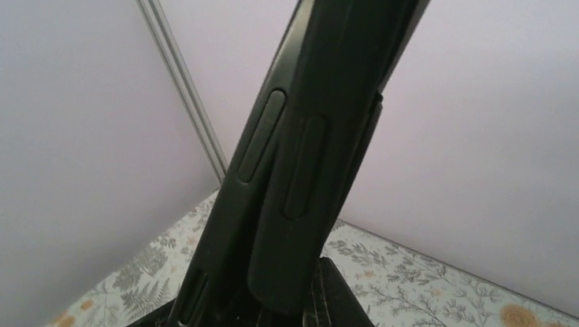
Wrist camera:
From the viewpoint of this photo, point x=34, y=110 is 55.1 centimeters away.
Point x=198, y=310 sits 6.9 centimeters from the camera.
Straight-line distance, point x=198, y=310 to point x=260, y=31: 47.2 centimeters.
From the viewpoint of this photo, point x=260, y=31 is 48.5 centimeters away.
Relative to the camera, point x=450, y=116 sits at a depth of 36.6 centimeters.
